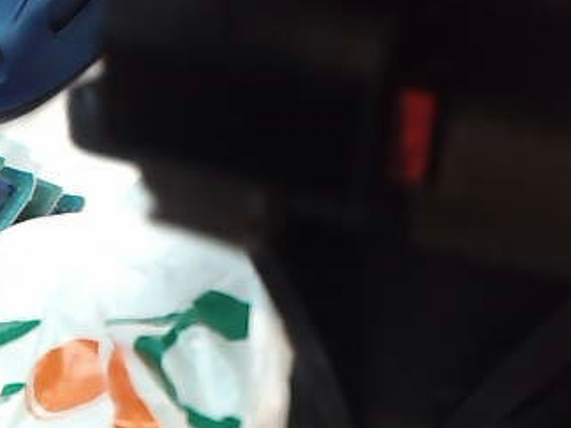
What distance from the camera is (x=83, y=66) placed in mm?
540

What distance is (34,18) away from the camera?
0.522 m

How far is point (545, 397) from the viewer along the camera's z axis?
0.416 feet

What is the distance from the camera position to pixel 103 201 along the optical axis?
0.456 m
